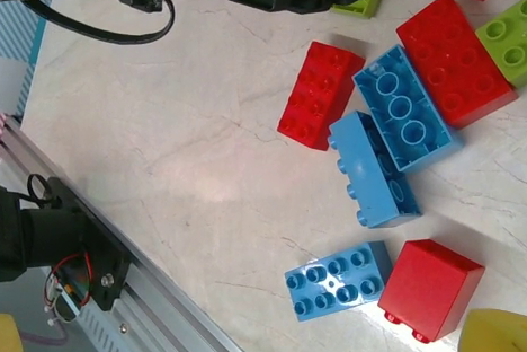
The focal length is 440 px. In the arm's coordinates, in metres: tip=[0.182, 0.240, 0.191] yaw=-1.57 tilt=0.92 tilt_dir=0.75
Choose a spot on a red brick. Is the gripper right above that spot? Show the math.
Red brick: pixel (430, 290)
Where the gripper would land: (457, 280)
Gap right in the picture ≈ -0.012 m
Gap up in the picture ≈ -0.005 m
Picture right, in the arm's axes = (cos(yaw), sin(yaw)) = (cos(-1.57), sin(-1.57)) = (0.001, -1.000)
Picture up, in the arm's axes = (-sin(yaw), cos(yaw)) = (1.000, 0.001)
Move = gap right × picture right + gap up × picture up = -0.012 × (0.001, -1.000) + (-0.005) × (1.000, 0.001) = (-0.005, 0.012) m
Target = tip + move = (0.182, 0.240) + (-0.005, 0.012) = (0.177, 0.252) m
Length of the move = √((-0.005)² + 0.012²) = 0.013 m
Lined up (within 0.02 m)? 0.013 < 0.02, so yes
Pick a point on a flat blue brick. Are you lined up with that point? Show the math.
Flat blue brick: pixel (338, 282)
Where the gripper would land: (457, 280)
Gap right in the picture ≈ -0.069 m
Gap up in the picture ≈ -0.005 m
Picture right, in the arm's axes = (cos(yaw), sin(yaw)) = (cos(-1.57), sin(-1.57)) = (0.001, -1.000)
Picture up, in the arm's axes = (-sin(yaw), cos(yaw)) = (1.000, 0.001)
Move = gap right × picture right + gap up × picture up = -0.069 × (0.001, -1.000) + (-0.005) × (1.000, 0.001) = (-0.005, 0.069) m
Target = tip + move = (0.182, 0.240) + (-0.005, 0.069) = (0.177, 0.309) m
Length of the move = √((-0.005)² + 0.069²) = 0.069 m
Lined up (within 0.02 m)? 0.069 ≥ 0.02, so no
